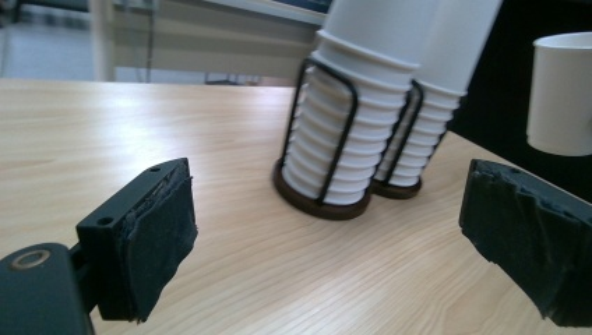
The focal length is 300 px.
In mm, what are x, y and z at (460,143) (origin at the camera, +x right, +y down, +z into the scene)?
(324, -49, 596)

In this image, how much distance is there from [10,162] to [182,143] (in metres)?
0.140

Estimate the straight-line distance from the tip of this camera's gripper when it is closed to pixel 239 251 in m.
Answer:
0.134

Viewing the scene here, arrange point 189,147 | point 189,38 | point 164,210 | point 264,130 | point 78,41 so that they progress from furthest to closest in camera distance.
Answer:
1. point 78,41
2. point 189,38
3. point 264,130
4. point 189,147
5. point 164,210

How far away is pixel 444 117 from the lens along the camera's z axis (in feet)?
1.014

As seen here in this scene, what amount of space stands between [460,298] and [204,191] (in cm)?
23.1

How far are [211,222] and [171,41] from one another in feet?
4.798

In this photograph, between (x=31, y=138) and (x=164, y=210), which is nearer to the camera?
(x=164, y=210)

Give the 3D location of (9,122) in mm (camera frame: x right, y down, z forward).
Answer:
(-275, -44, 289)

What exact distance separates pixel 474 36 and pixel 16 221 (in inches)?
15.43

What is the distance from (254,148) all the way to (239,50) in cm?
140.8

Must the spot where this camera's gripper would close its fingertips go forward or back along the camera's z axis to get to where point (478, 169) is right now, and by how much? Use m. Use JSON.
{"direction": "back", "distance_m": 0.027}

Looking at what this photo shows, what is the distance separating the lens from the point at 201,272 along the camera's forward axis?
0.202 meters

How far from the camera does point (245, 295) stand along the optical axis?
19.6 cm

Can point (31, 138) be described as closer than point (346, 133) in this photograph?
No

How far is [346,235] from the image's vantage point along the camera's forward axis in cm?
27.2

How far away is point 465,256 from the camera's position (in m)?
0.291

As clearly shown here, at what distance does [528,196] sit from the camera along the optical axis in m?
0.071

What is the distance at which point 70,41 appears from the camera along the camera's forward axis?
2.474 metres

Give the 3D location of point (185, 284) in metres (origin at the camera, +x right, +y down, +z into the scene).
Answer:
(-0.070, 0.074, 0.192)

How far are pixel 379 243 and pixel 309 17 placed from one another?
1581mm

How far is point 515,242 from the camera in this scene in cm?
7.5

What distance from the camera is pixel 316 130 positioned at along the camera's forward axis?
0.259m

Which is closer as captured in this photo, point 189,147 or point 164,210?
point 164,210

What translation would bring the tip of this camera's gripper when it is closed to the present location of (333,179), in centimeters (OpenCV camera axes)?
(2.3, 0.3, 15.1)

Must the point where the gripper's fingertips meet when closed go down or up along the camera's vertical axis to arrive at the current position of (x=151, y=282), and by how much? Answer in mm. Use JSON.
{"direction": "down", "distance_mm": 20}

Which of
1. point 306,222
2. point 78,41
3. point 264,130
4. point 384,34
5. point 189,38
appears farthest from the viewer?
point 78,41
